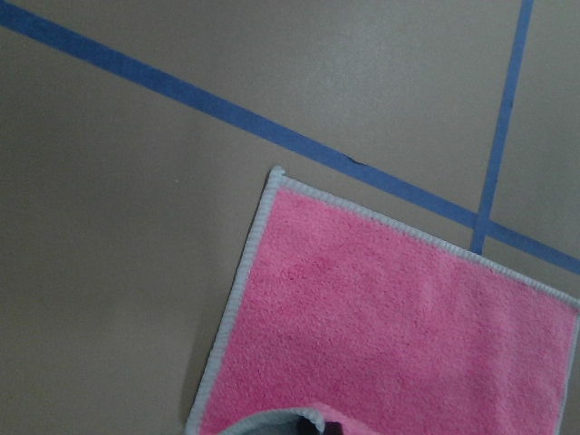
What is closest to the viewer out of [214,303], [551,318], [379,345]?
[214,303]

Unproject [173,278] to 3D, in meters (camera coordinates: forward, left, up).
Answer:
(0.196, 0.054, -0.028)

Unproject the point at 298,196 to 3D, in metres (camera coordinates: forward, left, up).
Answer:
(0.219, -0.004, 0.012)

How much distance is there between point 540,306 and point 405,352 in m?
0.113

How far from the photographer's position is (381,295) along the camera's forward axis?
23.4cm

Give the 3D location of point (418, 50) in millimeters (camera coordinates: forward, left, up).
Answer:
(252, -77, 101)

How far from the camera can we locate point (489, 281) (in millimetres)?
262

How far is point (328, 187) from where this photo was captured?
227 millimetres

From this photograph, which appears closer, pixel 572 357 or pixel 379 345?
pixel 379 345

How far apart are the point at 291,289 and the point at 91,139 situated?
11.7 centimetres

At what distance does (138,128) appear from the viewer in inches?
7.56

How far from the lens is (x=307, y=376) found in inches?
8.51

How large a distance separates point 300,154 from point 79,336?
135 mm

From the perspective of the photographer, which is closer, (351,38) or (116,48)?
(116,48)

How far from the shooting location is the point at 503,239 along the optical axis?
10.71 inches

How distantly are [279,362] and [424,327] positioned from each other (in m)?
0.089

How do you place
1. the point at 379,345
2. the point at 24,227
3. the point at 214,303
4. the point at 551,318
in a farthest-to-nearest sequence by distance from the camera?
the point at 551,318, the point at 379,345, the point at 214,303, the point at 24,227

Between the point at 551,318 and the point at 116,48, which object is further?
the point at 551,318

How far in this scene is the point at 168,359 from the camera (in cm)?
19.4

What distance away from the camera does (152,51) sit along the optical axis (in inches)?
7.70

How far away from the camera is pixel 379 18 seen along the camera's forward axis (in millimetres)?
242

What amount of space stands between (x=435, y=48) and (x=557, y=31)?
114 mm

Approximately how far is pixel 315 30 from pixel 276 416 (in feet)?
0.623
